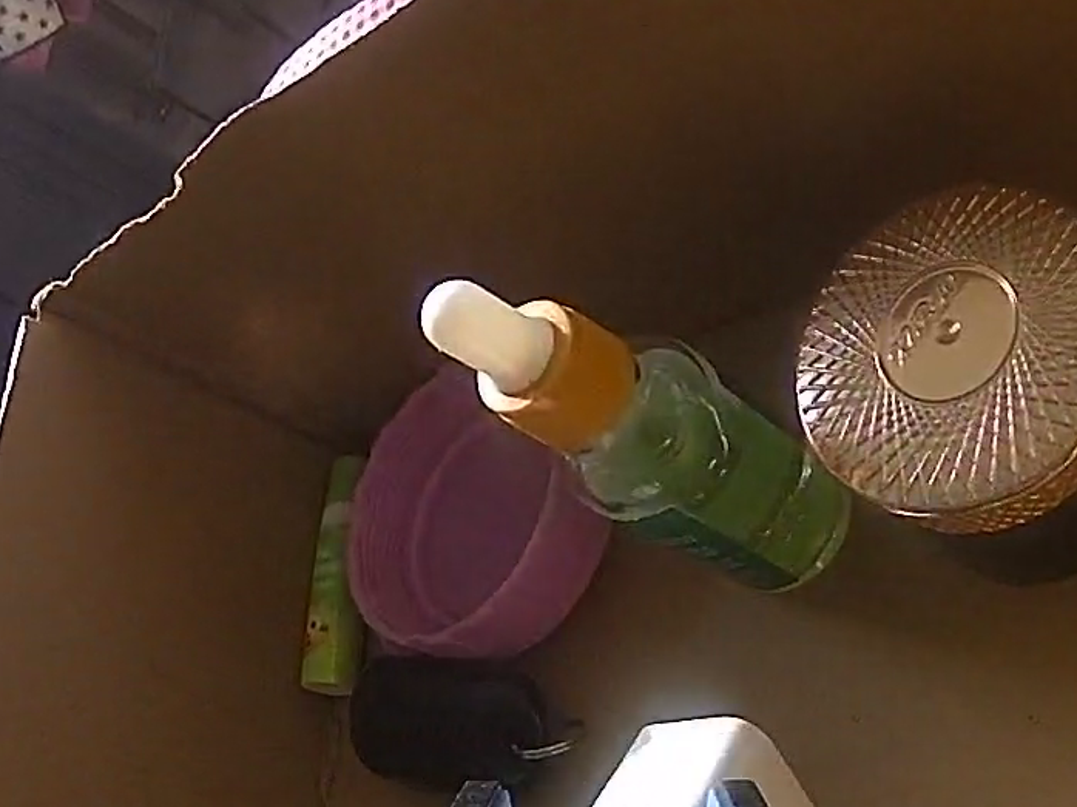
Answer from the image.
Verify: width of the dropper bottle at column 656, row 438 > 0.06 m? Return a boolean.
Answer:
False
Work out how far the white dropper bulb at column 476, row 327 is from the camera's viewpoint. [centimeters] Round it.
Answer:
The white dropper bulb at column 476, row 327 sits about 15 cm away.
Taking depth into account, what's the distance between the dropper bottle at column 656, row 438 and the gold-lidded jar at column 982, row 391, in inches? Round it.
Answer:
approx 2 in
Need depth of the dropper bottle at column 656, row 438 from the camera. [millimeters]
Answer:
170 mm from the camera.
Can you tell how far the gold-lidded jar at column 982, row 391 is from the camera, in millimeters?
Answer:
Around 153 mm.
